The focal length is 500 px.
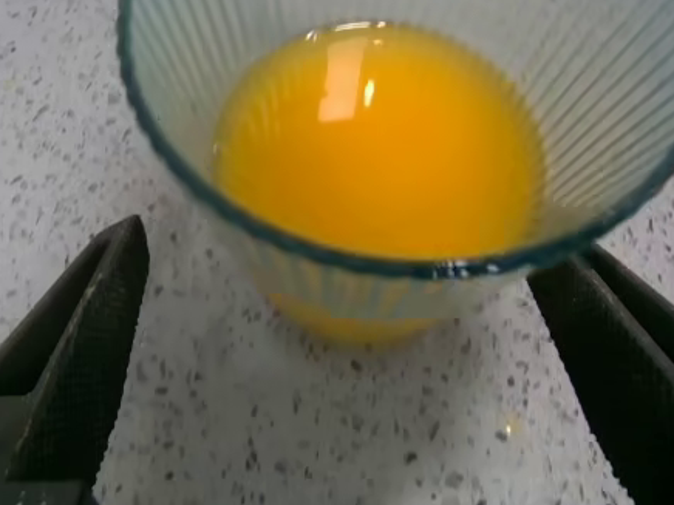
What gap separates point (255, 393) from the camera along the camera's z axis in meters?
0.156

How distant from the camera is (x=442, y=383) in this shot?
15.9 centimetres

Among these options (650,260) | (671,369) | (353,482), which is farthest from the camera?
(650,260)

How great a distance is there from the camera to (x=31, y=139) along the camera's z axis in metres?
0.182

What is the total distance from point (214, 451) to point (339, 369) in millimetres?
46

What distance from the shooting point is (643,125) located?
0.259 ft

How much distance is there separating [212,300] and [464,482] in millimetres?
96

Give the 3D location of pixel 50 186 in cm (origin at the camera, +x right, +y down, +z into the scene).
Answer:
(-10.6, -2.5, 17.6)

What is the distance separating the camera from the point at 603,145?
8.9 centimetres

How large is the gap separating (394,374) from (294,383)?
3.2 centimetres

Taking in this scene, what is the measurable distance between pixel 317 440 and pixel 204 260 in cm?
7.0

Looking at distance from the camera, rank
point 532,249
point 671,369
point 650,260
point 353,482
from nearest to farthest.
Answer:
point 532,249 → point 671,369 → point 353,482 → point 650,260

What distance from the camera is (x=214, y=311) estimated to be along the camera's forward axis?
0.537ft

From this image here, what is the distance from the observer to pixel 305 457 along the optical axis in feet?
0.494

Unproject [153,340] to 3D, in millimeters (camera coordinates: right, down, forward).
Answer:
(-60, 29, 160)

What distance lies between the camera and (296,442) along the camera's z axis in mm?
152

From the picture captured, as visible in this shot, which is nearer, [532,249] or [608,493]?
[532,249]

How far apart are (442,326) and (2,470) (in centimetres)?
12.9

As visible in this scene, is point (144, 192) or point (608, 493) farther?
point (144, 192)

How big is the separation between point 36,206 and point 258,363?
10.1 cm

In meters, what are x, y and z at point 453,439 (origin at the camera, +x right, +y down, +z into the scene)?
(0.035, 0.056, 0.154)

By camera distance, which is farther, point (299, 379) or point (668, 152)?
point (299, 379)

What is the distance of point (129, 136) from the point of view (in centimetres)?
18.4
